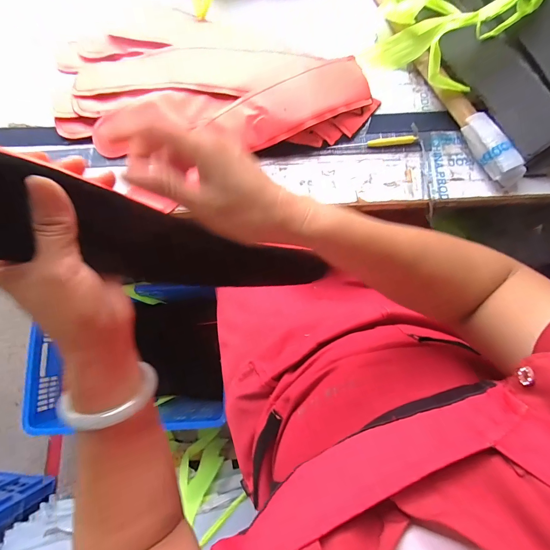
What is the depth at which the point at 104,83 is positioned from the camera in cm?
51.1

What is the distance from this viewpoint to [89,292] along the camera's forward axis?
19.7cm

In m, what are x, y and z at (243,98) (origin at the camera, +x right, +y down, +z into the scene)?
(-0.050, -0.281, 0.473)

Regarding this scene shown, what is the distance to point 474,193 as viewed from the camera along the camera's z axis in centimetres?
46.6

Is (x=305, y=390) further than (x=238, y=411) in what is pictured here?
No

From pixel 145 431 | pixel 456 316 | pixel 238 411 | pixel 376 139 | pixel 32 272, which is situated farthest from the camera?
pixel 376 139

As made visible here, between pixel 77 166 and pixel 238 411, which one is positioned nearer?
pixel 77 166

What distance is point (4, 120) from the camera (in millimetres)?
531

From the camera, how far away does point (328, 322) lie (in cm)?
44.2

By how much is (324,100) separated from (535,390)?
44.7cm

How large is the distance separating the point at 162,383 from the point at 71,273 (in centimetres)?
109.7

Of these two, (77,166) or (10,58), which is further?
(10,58)

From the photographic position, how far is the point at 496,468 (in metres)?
0.18

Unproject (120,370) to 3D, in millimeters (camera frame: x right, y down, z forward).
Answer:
(-119, 74, 230)

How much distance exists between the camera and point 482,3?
44.7cm

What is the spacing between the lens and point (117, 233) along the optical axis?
41.4cm

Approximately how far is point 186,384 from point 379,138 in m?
1.09

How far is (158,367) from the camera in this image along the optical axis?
45.28 inches

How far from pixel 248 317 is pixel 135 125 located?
0.37 m

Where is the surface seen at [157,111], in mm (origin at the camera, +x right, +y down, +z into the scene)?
(-194, -271, 492)

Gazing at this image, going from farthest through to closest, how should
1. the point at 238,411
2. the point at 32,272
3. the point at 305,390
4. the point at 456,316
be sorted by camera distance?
the point at 238,411, the point at 305,390, the point at 456,316, the point at 32,272

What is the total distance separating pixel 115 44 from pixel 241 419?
0.68 m

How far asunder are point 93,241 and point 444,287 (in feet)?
1.38
